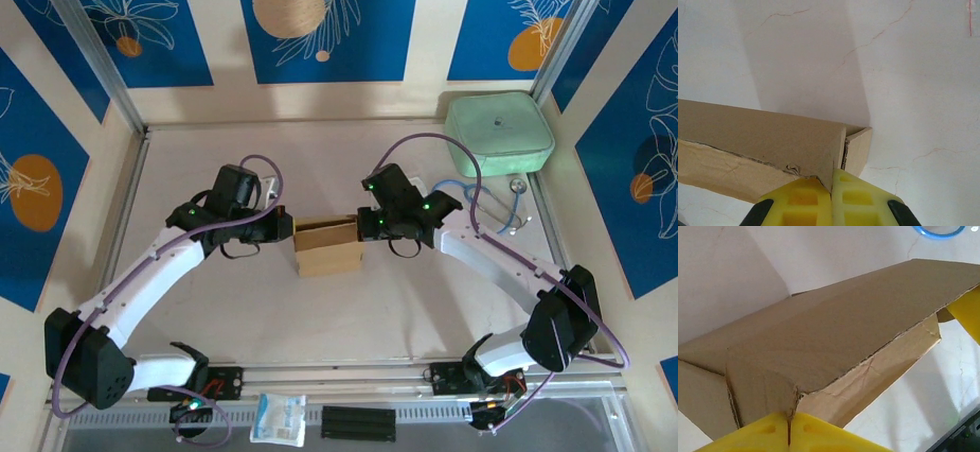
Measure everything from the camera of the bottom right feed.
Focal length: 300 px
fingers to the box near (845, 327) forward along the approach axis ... 4.2 centimeters
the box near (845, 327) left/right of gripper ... right
